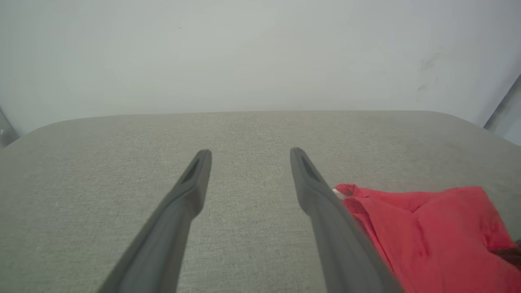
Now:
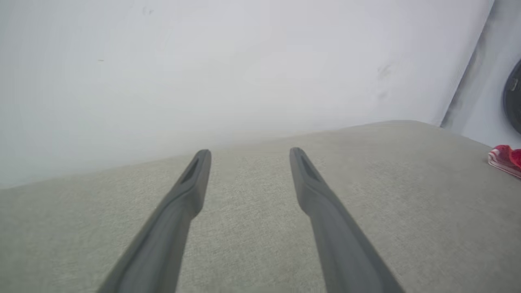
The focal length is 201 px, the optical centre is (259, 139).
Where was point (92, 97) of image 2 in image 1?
[167, 59]
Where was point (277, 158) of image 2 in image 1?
[310, 123]
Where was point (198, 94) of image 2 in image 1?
[249, 66]
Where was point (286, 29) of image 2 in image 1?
[334, 14]
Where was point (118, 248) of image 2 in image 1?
[196, 156]
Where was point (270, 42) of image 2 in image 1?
[318, 25]
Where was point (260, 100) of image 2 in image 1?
[301, 78]
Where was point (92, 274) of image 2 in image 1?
[181, 167]
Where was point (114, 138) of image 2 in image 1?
[179, 95]
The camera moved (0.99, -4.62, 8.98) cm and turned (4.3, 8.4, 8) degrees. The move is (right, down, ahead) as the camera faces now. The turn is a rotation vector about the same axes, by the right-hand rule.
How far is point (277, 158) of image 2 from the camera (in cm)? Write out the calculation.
In image 1: (310, 123)
Lens distortion: small
Without the rotation = (310, 123) rotated by (-4.3, -8.4, -8) degrees = (278, 134)
Parallax in y = 134 - 158 = -24 px
Pixels from centre = 134 - 139 = -5 px
Depth = (focal length * move down - pixels from centre * move ahead) / parallax = (201 * (-4.62) - (-5) * 8.98) / (-24) = (-928.62 - (-44.9)) / (-24) = -883.72 / (-24) = 36.8 cm
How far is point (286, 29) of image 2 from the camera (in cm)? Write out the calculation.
In image 1: (334, 14)
Lens distortion: small
Without the rotation = (334, 14) rotated by (-4.3, -8.4, -8) degrees = (284, 31)
Parallax in x = 284 - 286 = -2 px, too small to triangulate
Depth ≈ 51.8 cm
